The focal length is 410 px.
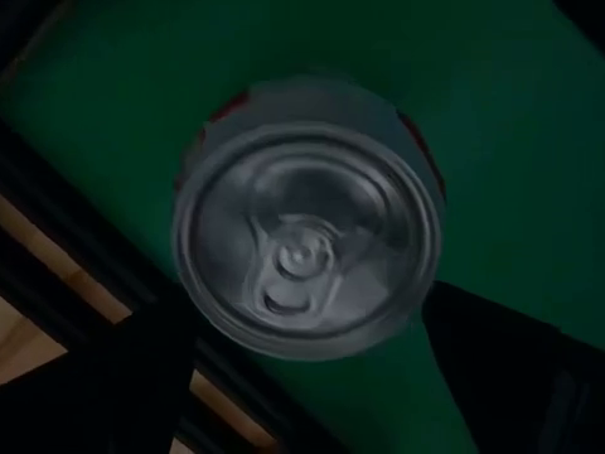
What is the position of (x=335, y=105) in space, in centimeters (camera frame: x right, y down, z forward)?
(0.7, -2.7, 9.2)

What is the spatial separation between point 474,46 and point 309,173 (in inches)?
5.43

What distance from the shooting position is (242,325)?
0.331 ft

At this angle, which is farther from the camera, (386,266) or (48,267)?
(48,267)

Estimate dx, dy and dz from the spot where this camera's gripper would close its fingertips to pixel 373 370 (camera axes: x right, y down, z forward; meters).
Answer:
(0.043, 0.072, 0.156)

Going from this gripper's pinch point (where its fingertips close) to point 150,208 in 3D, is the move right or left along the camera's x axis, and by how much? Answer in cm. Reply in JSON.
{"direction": "left", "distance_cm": 8.6}

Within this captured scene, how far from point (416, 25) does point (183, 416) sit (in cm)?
26.1

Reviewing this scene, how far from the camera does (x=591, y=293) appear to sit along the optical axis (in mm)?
238

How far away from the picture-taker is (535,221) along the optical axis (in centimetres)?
22.0

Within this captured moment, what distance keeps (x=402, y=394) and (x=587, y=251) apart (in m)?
0.138

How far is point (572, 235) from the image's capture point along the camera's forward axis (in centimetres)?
22.3

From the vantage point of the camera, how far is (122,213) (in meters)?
0.221

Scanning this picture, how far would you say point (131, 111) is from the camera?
198 mm

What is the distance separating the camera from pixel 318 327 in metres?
0.101

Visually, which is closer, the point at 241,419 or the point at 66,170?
the point at 66,170

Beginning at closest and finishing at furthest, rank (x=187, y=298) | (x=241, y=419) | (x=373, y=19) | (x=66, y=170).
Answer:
(x=187, y=298) → (x=373, y=19) → (x=66, y=170) → (x=241, y=419)

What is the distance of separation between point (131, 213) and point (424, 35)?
171 mm

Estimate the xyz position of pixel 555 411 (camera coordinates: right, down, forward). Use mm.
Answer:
(40, 29, 66)

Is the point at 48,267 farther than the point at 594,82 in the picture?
Yes

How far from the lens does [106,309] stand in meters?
0.242

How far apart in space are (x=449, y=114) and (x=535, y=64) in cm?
4.0

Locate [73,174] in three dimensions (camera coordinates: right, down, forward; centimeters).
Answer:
(-12.4, -2.8, 21.1)

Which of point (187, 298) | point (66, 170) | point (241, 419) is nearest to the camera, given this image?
point (187, 298)

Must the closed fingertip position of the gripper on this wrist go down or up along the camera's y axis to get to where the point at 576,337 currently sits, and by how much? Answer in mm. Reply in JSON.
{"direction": "down", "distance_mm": 45}

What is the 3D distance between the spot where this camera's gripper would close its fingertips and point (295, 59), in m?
0.126

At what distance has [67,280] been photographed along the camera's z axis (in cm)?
23.4

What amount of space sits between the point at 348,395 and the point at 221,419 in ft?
0.287
